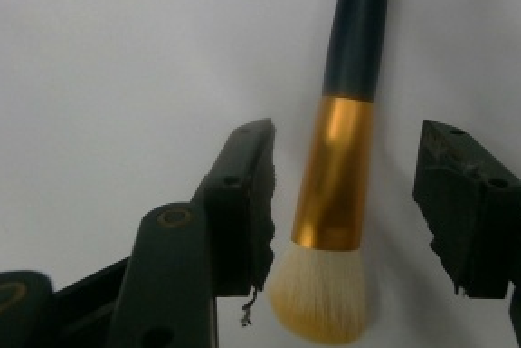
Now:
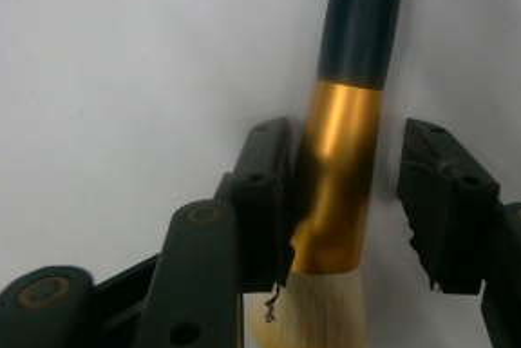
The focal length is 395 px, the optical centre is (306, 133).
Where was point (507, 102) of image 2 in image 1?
[482, 112]
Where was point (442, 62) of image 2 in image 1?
[424, 82]
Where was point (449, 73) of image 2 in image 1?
[431, 90]
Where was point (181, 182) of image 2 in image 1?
hidden
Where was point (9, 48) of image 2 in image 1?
[99, 86]
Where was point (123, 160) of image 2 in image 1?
[178, 169]
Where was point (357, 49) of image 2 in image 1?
[351, 73]
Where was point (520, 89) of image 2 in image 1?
[491, 101]
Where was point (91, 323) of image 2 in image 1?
on the gripper
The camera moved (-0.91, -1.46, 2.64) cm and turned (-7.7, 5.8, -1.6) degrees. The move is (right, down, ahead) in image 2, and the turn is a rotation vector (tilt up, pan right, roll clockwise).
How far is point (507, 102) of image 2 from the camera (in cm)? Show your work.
Match in image 1: (482, 112)
Lens distortion: small
Without the rotation = (482, 112) rotated by (7.7, -5.8, 1.6) degrees = (439, 64)
Disparity in x = 439 − 507 = -68 px
Pixels from centre = 439 − 306 = 133 px
Depth = (focal length × move right − pixels from centre × move ahead) / disparity = (395 × (-0.91) − 133 × 2.64) / (-68) = (-359.45 − 351.12) / (-68) = -710.57 / (-68) = 10.4 cm
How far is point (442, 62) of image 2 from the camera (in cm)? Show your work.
Match in image 1: (424, 82)
Lens distortion: small
Without the rotation = (424, 82) rotated by (7.7, -5.8, 1.6) degrees = (386, 32)
Disparity in x = 386 − 442 = -56 px
Pixels from centre = 386 − 306 = 80 px
Depth = (focal length × move right − pixels from centre × move ahead) / disparity = (395 × (-0.91) − 80 × 2.64) / (-56) = (-359.45 − 211.2) / (-56) = -570.65 / (-56) = 10.2 cm
